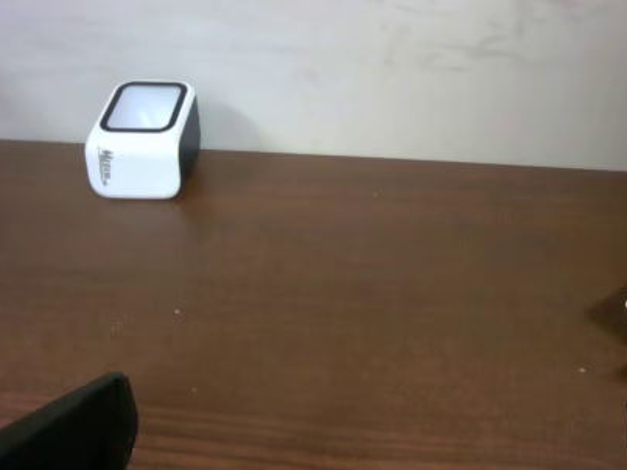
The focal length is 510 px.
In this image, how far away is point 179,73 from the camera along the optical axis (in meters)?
0.60

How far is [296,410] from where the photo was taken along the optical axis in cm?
30.3

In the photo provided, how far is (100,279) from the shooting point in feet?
1.38

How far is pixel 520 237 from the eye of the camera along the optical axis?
457 mm

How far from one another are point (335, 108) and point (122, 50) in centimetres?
25.0

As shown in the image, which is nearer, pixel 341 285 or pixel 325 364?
pixel 325 364

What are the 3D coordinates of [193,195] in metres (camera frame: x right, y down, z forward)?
(-0.121, -0.041, 0.540)

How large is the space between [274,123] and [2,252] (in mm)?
304

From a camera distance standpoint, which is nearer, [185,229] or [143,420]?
[143,420]

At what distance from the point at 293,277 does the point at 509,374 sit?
0.18 meters

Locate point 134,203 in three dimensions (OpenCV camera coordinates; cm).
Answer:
(-17.6, -3.2, 52.9)

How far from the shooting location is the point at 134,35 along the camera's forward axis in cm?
58.7

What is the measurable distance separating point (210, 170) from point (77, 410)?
0.53 meters

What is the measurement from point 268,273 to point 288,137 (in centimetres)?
25.3

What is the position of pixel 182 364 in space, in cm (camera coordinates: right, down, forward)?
(-8.2, 8.3, 33.8)

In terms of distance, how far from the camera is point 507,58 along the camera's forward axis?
53.3 cm

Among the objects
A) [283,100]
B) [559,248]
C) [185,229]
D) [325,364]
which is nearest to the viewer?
[325,364]

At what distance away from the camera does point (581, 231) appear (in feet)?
1.52

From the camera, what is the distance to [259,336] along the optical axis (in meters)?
0.36

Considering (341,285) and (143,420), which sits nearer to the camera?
(143,420)

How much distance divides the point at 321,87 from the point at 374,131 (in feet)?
0.27

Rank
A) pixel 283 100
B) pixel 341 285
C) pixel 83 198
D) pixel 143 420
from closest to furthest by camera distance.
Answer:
pixel 143 420 → pixel 341 285 → pixel 83 198 → pixel 283 100

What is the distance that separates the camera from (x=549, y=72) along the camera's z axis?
53.3 cm
